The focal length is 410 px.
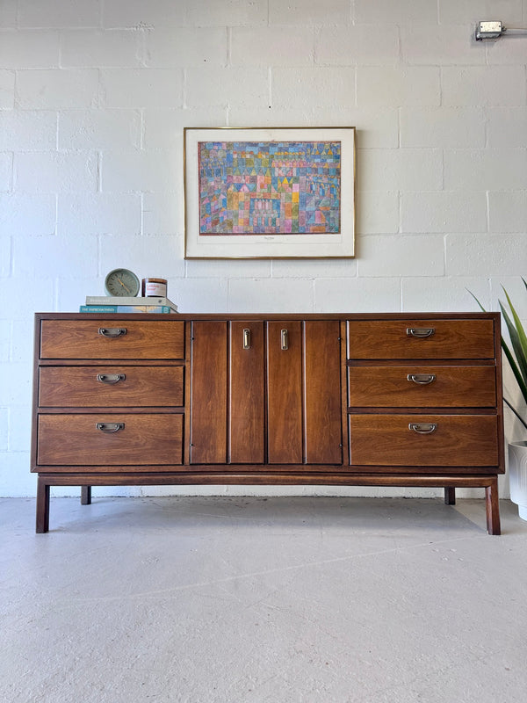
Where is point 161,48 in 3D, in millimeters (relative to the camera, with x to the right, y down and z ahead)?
(-529, -1565, 2129)

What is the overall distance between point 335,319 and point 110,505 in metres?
1.35

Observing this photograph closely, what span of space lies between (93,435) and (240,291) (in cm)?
99

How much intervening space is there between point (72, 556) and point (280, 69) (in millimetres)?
2365

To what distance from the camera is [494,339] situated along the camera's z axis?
155 cm

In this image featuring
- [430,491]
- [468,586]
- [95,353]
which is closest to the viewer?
[468,586]

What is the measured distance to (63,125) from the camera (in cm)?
214

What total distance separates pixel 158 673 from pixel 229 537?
2.36ft

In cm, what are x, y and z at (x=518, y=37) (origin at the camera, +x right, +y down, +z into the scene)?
(130, -160, 210)

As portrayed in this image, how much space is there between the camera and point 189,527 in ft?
5.32

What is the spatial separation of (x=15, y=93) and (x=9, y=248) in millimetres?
810

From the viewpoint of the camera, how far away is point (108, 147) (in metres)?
2.14

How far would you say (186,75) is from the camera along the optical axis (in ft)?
6.98

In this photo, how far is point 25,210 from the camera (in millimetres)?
2133

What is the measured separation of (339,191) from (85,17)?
5.28 feet

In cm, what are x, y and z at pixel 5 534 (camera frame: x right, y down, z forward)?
(-98, 69, 156)

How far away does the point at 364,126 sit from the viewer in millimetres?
2111

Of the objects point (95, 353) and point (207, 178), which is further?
point (207, 178)

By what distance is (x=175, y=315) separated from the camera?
1.59 metres

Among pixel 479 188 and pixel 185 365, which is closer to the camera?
pixel 185 365

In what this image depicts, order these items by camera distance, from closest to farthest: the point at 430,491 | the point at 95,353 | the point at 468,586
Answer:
the point at 468,586
the point at 95,353
the point at 430,491

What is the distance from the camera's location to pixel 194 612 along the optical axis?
101cm

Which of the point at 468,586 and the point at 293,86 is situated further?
the point at 293,86
